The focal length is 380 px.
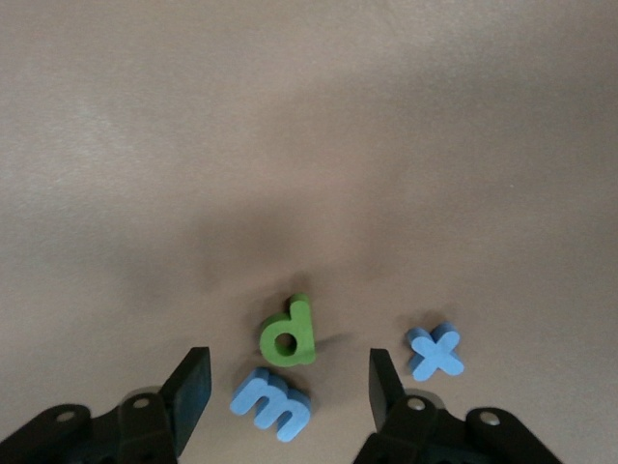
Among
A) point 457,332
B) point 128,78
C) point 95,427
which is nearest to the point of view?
point 95,427

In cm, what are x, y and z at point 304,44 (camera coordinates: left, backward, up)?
(0.3, -13.9, 7.1)

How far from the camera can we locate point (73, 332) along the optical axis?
0.171m

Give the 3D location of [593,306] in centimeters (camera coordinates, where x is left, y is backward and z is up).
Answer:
(-13.2, -17.4, -3.3)

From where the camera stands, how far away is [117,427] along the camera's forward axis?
10.7 centimetres

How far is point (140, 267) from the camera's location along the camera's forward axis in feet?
0.533

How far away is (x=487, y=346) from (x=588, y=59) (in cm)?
12.8

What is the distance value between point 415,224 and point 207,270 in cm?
9.3

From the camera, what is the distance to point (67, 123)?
0.475ft

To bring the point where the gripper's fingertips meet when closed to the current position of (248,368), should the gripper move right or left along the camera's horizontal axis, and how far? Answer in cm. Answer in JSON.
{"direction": "left", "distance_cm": 2.0}

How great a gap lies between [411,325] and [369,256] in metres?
0.040

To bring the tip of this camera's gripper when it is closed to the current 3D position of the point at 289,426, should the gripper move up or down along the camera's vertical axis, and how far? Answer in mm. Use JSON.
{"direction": "down", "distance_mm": 30}

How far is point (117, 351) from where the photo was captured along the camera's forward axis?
0.174 meters

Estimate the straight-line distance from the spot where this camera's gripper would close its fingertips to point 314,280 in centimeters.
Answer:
4.4

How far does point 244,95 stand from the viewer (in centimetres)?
14.4

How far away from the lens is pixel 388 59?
0.141 m

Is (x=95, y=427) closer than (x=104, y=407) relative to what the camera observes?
Yes

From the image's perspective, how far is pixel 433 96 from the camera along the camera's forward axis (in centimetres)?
14.6

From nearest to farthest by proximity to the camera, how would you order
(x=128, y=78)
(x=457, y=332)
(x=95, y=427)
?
(x=95, y=427) < (x=128, y=78) < (x=457, y=332)

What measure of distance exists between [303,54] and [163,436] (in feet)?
0.431

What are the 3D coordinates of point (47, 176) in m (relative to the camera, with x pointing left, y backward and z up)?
(0.107, -0.150, 0.024)

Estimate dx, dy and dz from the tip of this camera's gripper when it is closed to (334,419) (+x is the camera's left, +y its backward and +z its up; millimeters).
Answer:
(-22, -25, -30)

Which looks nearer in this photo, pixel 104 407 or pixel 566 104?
pixel 566 104

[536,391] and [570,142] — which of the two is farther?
[536,391]

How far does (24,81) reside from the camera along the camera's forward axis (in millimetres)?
140

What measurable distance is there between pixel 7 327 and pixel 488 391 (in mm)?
230

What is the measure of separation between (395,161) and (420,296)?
62mm
